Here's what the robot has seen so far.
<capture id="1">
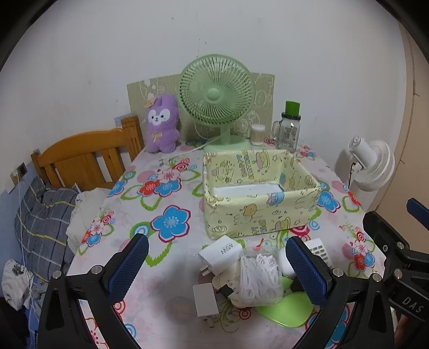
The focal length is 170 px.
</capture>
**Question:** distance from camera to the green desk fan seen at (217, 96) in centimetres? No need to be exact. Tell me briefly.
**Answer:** Approximately 38 centimetres.

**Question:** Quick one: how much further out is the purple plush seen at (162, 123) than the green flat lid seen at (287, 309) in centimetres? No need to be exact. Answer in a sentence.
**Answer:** The gap is 37 centimetres.

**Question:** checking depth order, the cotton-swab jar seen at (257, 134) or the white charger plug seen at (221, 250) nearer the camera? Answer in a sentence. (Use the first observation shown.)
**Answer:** The closer one is the white charger plug.

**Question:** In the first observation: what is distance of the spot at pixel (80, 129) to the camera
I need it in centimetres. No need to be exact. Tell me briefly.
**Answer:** Estimated at 58 centimetres.

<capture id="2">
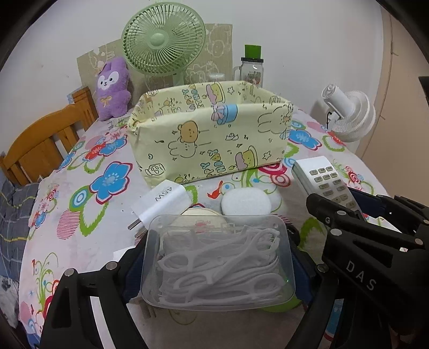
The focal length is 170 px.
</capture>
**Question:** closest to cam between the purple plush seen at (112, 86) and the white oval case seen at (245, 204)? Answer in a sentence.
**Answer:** The closer one is the white oval case.

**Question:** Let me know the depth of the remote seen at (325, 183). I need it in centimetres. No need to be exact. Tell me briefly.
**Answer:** 13 centimetres from the camera.

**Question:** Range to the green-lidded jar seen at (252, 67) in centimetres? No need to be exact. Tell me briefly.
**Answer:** 40 centimetres from the camera.

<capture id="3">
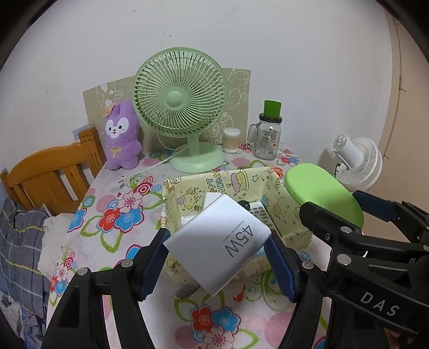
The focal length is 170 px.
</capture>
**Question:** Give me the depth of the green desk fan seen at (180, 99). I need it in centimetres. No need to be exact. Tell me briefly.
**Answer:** Looks like 29 centimetres.

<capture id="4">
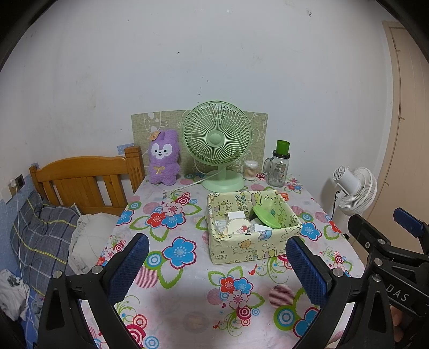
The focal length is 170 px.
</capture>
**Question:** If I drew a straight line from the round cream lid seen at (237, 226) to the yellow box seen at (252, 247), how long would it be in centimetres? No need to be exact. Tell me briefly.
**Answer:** Roughly 7 centimetres in a straight line.

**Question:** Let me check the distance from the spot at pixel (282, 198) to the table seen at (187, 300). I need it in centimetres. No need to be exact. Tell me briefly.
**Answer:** Close to 33 centimetres.

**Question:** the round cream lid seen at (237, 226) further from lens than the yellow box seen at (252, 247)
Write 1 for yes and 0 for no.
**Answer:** 1

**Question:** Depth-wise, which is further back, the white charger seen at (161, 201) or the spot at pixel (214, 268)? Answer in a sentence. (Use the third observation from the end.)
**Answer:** I think the white charger seen at (161, 201).

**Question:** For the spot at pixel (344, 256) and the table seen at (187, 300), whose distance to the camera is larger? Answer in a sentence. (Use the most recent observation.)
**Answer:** The spot at pixel (344, 256) lies farther out.

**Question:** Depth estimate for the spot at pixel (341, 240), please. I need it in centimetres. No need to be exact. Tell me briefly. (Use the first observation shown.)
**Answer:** Roughly 25 centimetres from the viewpoint.

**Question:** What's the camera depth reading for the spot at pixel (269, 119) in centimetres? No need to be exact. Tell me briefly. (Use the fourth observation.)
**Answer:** Estimated at 66 centimetres.

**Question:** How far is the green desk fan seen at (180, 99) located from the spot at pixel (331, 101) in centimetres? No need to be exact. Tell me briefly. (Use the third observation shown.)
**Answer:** Just about 70 centimetres.

